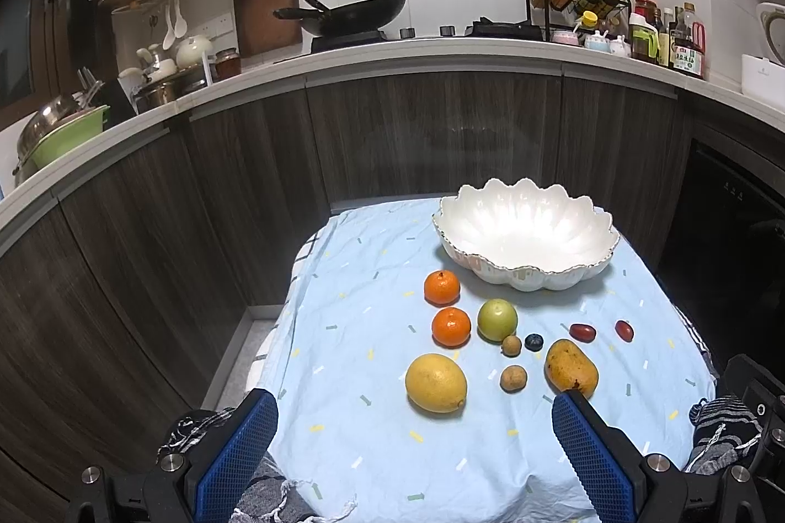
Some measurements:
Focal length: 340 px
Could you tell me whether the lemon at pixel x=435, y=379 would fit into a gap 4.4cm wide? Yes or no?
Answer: no
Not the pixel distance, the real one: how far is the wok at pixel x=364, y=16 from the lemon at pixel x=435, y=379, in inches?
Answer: ~37.4in
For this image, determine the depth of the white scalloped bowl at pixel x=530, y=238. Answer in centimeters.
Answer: ~55.4cm
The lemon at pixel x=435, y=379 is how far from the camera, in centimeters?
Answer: ~30.0cm
